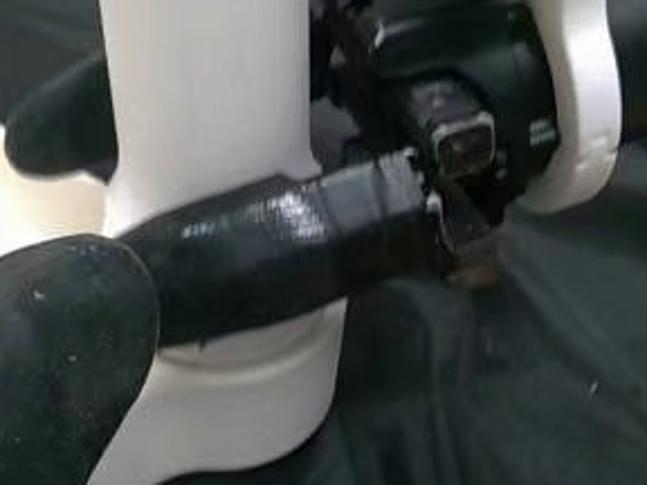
Depth reading at the point at (232, 72)? I need it in millimetres. Approximately 158 millimetres.
distance from camera to the point at (275, 214)? I need it in millimetres. 150 millimetres or so.
Depth of the point at (367, 113) from the viewer? I need it in millimetres. The point at (367, 113) sits about 186 millimetres away.
Say how far the point at (315, 196) is from the point at (232, 72). I need it in millimetres. About 27 millimetres apart.
Could you estimate how far the point at (66, 122) is from the camera? I need it in millimetres. Looks like 204 millimetres.
Give me the depth of the point at (315, 196). I need it in millimetres. Approximately 151 millimetres.
